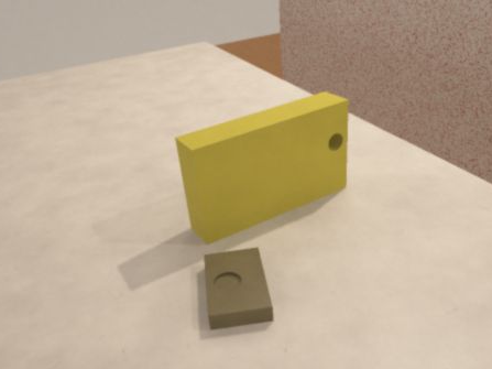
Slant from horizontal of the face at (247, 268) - 0°
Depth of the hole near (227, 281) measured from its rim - 0.4 cm
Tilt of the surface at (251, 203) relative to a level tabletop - 90°
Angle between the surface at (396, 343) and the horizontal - 0°
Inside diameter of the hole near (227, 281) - 2.6 cm
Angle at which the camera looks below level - 29°
